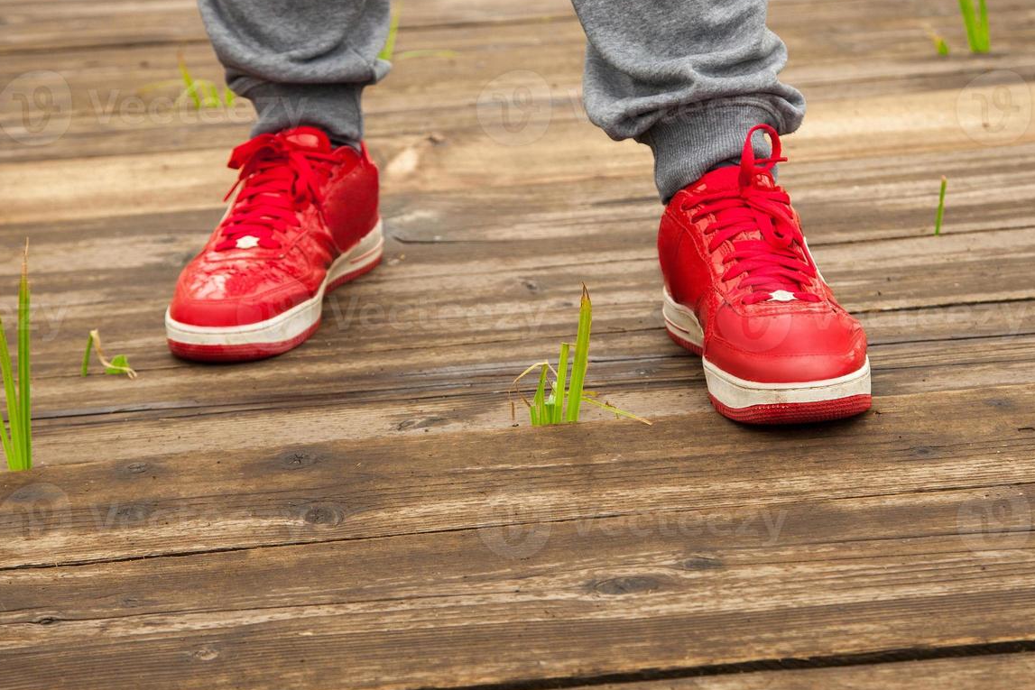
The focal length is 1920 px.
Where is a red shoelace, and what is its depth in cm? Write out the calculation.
Position in the image: (757, 230)
Endpoints: (746, 133), (781, 299)
Apparent size = √((781 - 746)² + (299 - 133)²) = 170 px
Real size ≈ 11.3 cm
Depth = focal length · real size / apparent size = 1920 · 11.3 / 170 = 127.6 cm
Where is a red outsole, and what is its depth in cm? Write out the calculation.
Position in the image: (260, 347)
Endpoints: (178, 355), (382, 260)
Apparent size = √((382 - 178)² + (355 - 260)²) = 225 px
Real size ≈ 15.9 cm
Depth = focal length · real size / apparent size = 1920 · 15.9 / 225 = 135.7 cm
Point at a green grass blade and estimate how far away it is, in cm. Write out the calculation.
Position in the image: (23, 374)
Endpoints: (23, 467), (26, 242)
Apparent size = √((26 - 23)² + (467 - 242)²) = 225 px
Real size ≈ 14.1 cm
Depth = focal length · real size / apparent size = 1920 · 14.1 / 225 = 120.3 cm
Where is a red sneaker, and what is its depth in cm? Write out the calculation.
Position in the image: (757, 299)
Endpoints: (701, 178), (813, 419)
Apparent size = √((813 - 701)² + (419 - 178)²) = 266 px
Real size ≈ 17.3 cm
Depth = focal length · real size / apparent size = 1920 · 17.3 / 266 = 124.9 cm
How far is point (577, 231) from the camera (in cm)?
156.7
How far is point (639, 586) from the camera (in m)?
1.080
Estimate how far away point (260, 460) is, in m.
1.222
